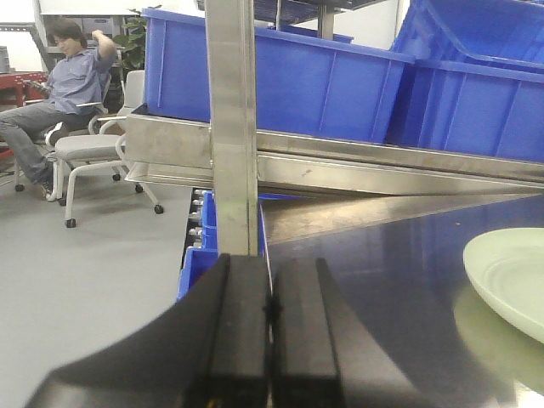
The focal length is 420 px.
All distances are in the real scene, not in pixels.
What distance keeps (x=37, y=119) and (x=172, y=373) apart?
299.8cm

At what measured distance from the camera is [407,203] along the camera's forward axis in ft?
2.050

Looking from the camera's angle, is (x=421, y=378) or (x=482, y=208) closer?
(x=421, y=378)

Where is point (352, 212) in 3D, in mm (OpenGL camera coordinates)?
(126, -39, -587)

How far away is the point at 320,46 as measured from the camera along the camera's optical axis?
0.709 meters

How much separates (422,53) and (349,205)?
367 millimetres

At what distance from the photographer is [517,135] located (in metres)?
0.730

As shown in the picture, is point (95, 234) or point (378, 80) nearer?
point (378, 80)

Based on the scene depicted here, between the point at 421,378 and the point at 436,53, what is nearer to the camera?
the point at 421,378

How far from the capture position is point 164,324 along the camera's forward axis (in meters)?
0.080

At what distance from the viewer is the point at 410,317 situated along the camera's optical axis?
1.149ft

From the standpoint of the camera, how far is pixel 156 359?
67 millimetres

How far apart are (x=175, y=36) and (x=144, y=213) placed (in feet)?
6.608

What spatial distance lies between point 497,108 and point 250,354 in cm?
76.4

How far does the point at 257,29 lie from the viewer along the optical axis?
67.4 centimetres

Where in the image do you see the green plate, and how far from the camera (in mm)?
[509,281], 400 mm

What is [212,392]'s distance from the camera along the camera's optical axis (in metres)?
0.068

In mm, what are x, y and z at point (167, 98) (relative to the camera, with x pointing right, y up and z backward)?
(-161, 148, -715)
